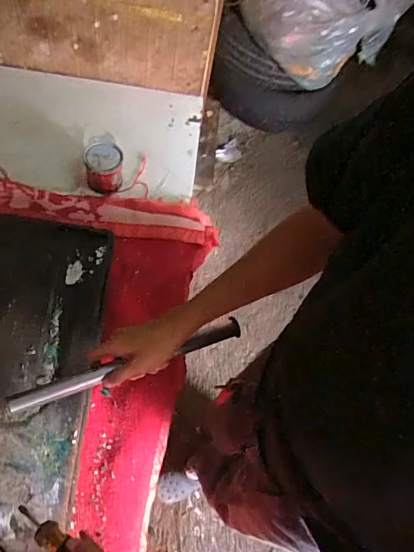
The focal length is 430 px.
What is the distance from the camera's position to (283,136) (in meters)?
1.861

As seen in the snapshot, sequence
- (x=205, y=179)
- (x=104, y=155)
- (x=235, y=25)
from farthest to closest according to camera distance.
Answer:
(x=205, y=179) → (x=235, y=25) → (x=104, y=155)

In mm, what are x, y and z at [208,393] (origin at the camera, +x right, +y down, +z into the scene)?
(0, 376, 1356)

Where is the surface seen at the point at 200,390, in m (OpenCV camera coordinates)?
(-0.024, 0.369, 1.357)

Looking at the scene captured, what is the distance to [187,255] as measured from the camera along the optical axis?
0.794 meters

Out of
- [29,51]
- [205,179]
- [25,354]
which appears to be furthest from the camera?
[205,179]

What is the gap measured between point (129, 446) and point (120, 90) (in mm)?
742

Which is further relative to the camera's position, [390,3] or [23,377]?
[390,3]

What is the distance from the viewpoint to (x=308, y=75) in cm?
155.7

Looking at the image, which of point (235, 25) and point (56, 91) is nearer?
point (56, 91)

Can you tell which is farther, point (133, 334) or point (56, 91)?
point (56, 91)

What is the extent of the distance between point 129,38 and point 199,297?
23.65 inches

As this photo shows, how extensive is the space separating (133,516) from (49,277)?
382 mm

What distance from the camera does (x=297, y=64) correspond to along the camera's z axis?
4.974 ft

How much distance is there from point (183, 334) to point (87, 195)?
39.7cm

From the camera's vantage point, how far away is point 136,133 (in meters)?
0.905

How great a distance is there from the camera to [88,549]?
0.443m

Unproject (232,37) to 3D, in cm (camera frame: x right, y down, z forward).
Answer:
(7.2, -75.7, 145.4)

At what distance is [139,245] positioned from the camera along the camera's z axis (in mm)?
774

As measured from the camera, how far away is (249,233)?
1.655m

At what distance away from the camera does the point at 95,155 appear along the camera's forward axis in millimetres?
779

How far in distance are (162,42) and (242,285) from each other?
22.88 inches

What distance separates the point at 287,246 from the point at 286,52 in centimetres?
118.4
